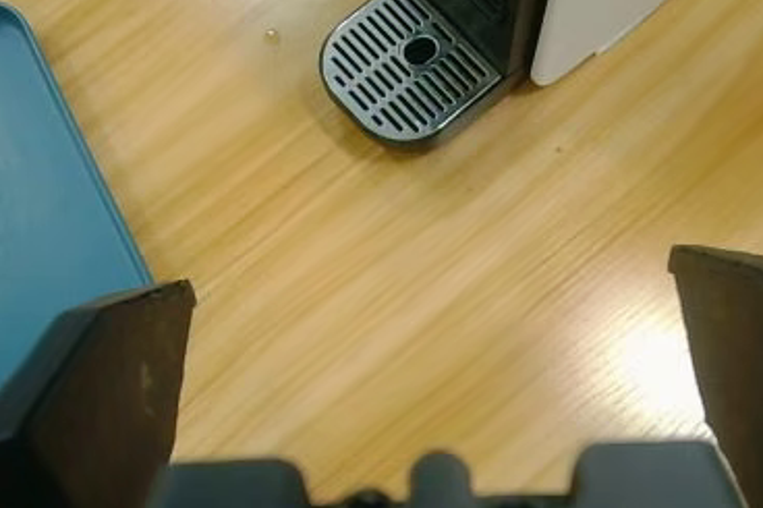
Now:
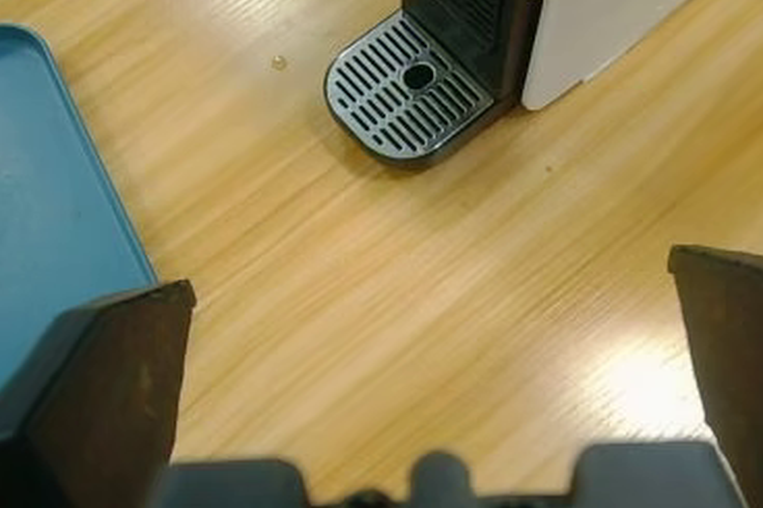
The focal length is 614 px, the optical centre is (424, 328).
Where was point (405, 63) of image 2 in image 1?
[406, 36]
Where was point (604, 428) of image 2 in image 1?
[617, 423]
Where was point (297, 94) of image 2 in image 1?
[292, 71]
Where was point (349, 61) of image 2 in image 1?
[346, 34]
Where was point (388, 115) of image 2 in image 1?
[388, 93]
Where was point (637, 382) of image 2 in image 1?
[652, 375]
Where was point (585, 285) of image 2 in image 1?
[598, 273]
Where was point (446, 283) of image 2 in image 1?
[452, 272]
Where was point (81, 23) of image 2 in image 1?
out of view
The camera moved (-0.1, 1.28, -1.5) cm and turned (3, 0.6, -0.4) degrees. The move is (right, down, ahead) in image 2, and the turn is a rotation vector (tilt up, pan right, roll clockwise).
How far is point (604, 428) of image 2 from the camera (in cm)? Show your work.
In image 1: (617, 423)
Lens distortion: small
Corrected for the turn = (617, 423) rotated by (-3, -0.6, 0.4) degrees = (611, 457)
Parallax in y = 457 - 428 = 29 px
Pixels from centre = 457 - 328 = 129 px
Depth = (focal length × move down - pixels from centre × move ahead) / parallax = (614 × 1.28 - 129 × (-1.5)) / 29 = (785.92 - (-193.5)) / 29 = 979.42 / 29 = 33.8 cm
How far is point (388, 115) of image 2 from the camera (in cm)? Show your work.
In image 1: (388, 93)
Lens distortion: small
Corrected for the turn = (388, 93) rotated by (-3, -0.6, 0.4) degrees = (384, 129)
Parallax in y = 129 - 115 = 14 px
Pixels from centre = 129 - 328 = -199 px
Depth = (focal length × move down - pixels from centre × move ahead) / parallax = (614 × 1.28 - (-199) × (-1.5)) / 14 = (785.92 - 298.5) / 14 = 487.42 / 14 = 34.8 cm
